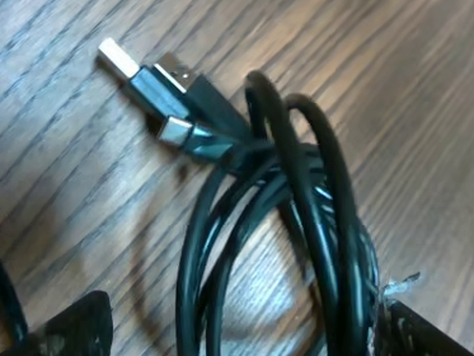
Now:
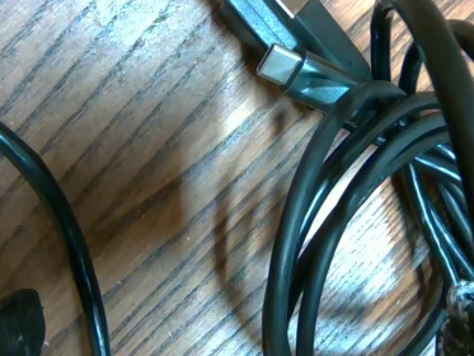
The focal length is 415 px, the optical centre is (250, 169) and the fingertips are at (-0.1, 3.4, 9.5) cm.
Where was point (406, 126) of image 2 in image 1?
[279, 171]
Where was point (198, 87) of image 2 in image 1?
[109, 151]
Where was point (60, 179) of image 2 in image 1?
out of view
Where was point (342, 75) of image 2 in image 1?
[226, 135]
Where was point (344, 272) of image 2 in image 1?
[249, 296]
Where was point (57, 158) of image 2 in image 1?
out of view
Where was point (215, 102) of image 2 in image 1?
[125, 162]
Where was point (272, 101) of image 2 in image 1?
[173, 158]
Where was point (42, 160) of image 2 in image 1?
out of view
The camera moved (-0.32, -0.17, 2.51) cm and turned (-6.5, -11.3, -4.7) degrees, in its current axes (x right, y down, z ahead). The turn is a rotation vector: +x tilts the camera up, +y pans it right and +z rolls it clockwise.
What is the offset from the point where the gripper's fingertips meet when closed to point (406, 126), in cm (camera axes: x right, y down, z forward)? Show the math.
Match in image 1: (279, 171)
Lens distortion: small
Corrected for the turn = (279, 171) rotated by (6.5, 11.3, 4.7) degrees = (366, 129)
Parallax in x = 366 − 406 = -40 px
Pixels from centre = 366 − 250 = 116 px
Depth = (focal length × move right − pixels from centre × move ahead) / parallax = (415 × (-0.32) − 116 × 2.51) / (-40) = (-132.8 − 291.16) / (-40) = -423.96 / (-40) = 10.6 cm
Right of the camera = (x − centre x) × depth / focal length = (406 − 250) × 10.6 / 415 = 4.0 cm
Down from the camera = (y − centre y) × depth / focal length = (126 − 169) × 10.6 / 415 = -1.1 cm
Offset = (right, down, depth) − fingertips = (4.0, -1.1, 10.6) − (-0.1, 3.4, 9.5) = (4.1, -4.5, 1.1) cm
Would closing now pinch that exact spot? no
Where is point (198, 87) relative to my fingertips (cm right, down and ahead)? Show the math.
Match in image 1: (109, 151)
Lens distortion: small
Corrected for the turn = (109, 151) rotated by (6.5, 11.3, 4.7) degrees = (198, 97)
Parallax in y = 97 − 87 = 10 px
Pixels from centre = 97 − 169 = -72 px
Depth = (focal length × move down − pixels from centre × move ahead) / parallax = (415 × (-0.17) − (-72) × 2.51) / 10 = (-70.55 − (-180.72)) / 10 = 110.17 / 10 = 11.0 cm
Right of the camera = (x − centre x) × depth / focal length = (198 − 250) × 11.0 / 415 = -1.4 cm
Down from the camera = (y − centre y) × depth / focal length = (87 − 169) × 11.0 / 415 = -2.2 cm
Offset = (right, down, depth) − fingertips = (-1.4, -2.2, 11.0) − (-0.1, 3.4, 9.5) = (-1.3, -5.6, 1.5) cm
Would closing now pinch that exact spot? no
